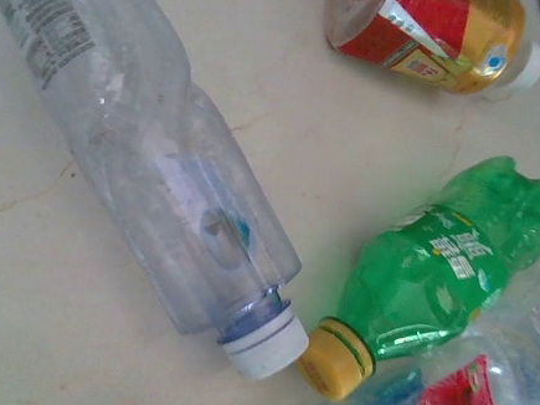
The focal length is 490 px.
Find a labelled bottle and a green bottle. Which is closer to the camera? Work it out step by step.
Labelled bottle: pixel (152, 142), depth ≈ 16.3 cm
Green bottle: pixel (441, 266), depth ≈ 20.6 cm
Depths: 16.3 < 20.6
Closer: labelled bottle
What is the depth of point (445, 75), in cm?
26.9
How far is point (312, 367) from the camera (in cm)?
20.3
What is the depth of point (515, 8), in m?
0.26
